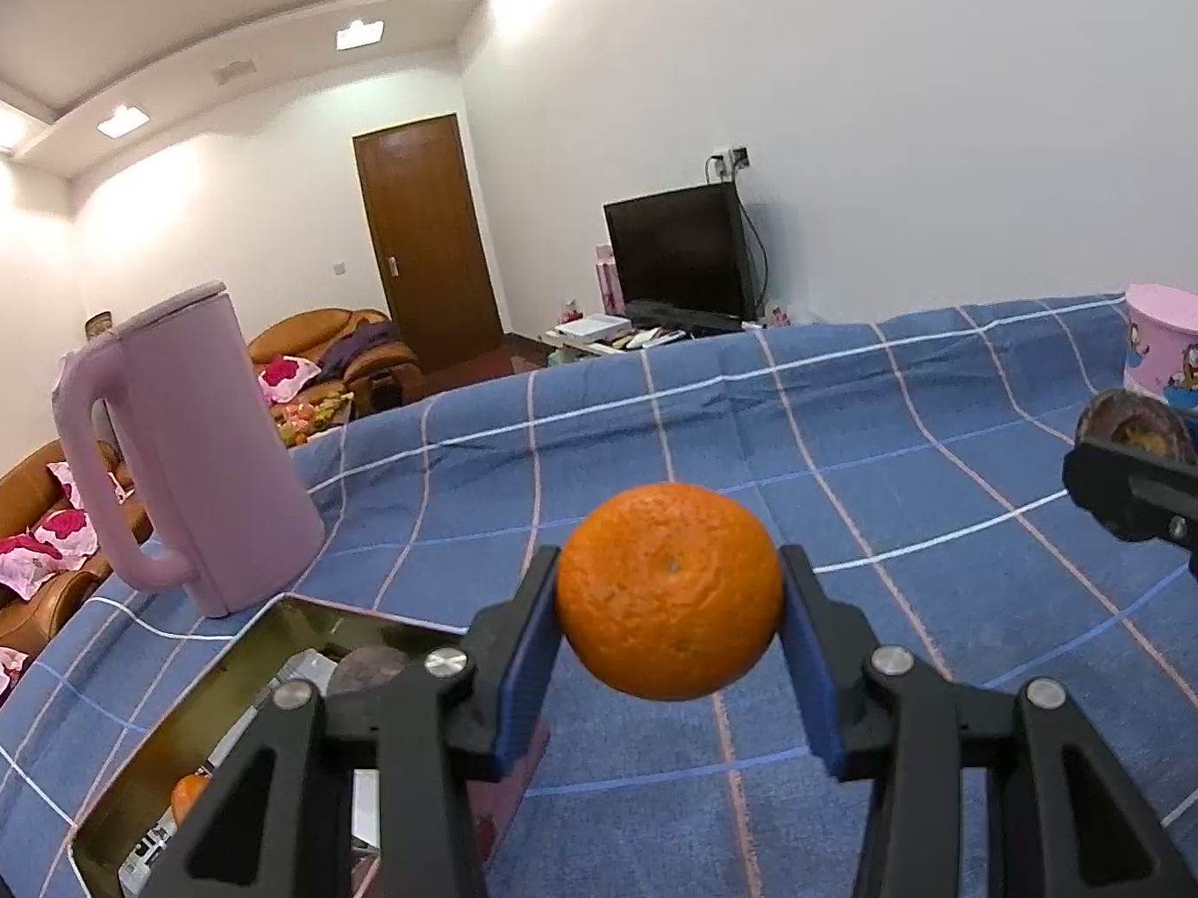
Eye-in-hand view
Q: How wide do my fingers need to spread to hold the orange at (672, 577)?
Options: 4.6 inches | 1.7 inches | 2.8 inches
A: 1.7 inches
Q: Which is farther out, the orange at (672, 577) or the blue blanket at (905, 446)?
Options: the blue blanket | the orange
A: the blue blanket
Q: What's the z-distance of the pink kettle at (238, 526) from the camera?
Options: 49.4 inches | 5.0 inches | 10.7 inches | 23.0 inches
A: 10.7 inches
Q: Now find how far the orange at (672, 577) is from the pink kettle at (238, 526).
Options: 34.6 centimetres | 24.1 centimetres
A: 34.6 centimetres
